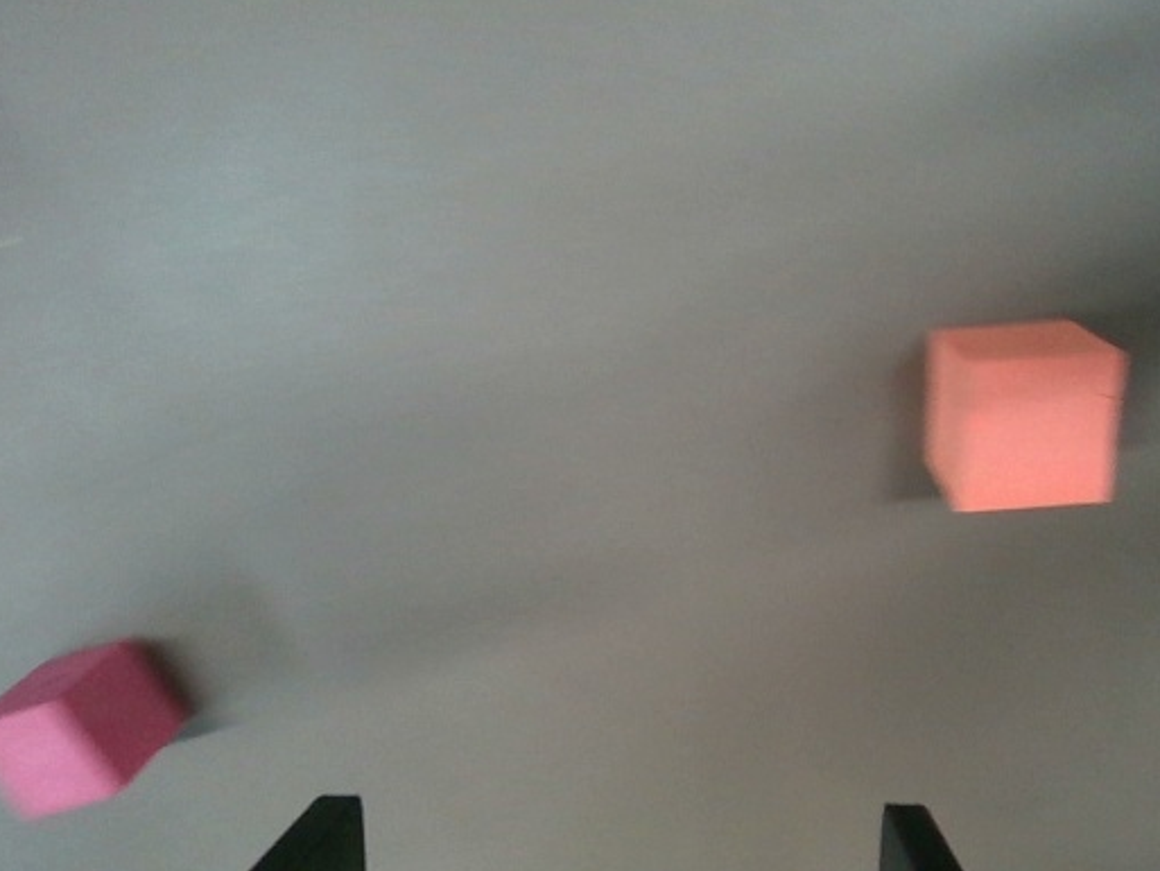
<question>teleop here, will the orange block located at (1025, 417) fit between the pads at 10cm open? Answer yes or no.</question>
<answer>Yes</answer>
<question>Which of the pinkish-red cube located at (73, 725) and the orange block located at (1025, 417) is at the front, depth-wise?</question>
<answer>orange block</answer>
